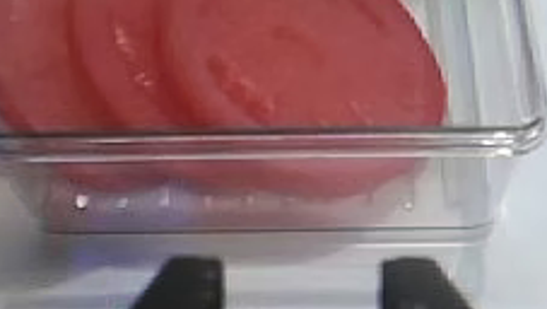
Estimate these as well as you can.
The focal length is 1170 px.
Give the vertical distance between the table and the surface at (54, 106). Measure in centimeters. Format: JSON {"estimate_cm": 4.5}
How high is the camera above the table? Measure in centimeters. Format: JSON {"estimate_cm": 26.9}
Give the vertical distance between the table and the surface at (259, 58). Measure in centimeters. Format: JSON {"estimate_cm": 3.1}
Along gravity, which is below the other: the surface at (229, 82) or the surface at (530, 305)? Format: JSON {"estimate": "surface at (530, 305)"}
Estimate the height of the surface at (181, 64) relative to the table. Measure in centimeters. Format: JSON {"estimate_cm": 3.9}
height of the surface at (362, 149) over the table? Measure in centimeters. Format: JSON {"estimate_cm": 4.8}
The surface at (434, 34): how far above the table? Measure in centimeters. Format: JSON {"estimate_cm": 0.0}
